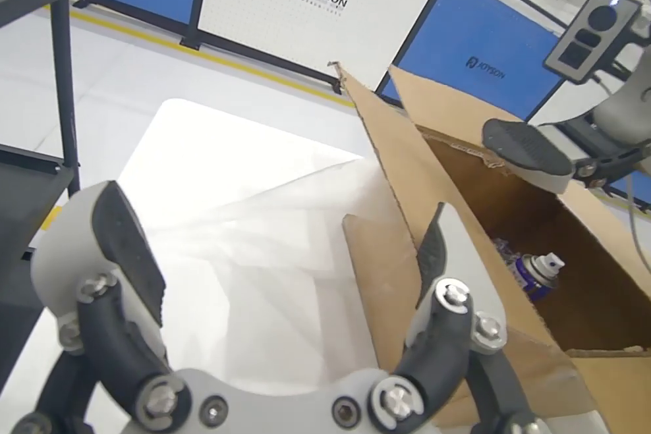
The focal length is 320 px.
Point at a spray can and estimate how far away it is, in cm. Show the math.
Location: (534, 273)
Edge pixels: (528, 254), (552, 288)
Size in the image = sqrt((552 - 528)^2 + (288 - 254)^2) = 42 px
Physical size ≈ 4.1 cm
Distance from the camera = focal length * physical size / size in the image = 320 * 4.1 / 42 = 31.2 cm
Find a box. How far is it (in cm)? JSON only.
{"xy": [617, 331], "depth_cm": 28.9}
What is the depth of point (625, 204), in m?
3.447
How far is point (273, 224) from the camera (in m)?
0.382
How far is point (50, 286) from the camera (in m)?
0.077
